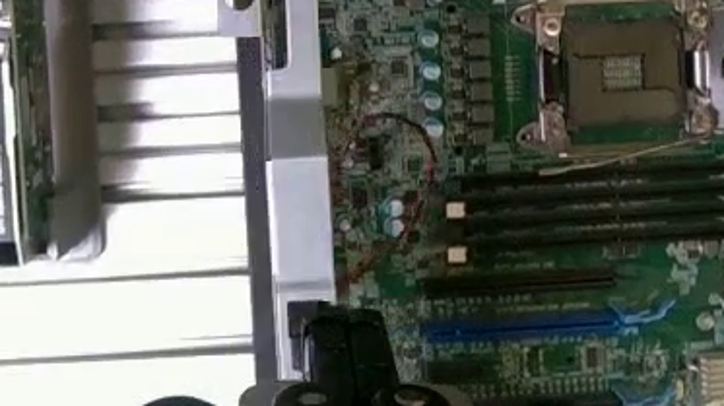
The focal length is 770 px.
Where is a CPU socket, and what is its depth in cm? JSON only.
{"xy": [622, 55], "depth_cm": 35.9}
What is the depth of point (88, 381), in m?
0.383
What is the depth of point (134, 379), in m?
0.383
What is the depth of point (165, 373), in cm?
38.2
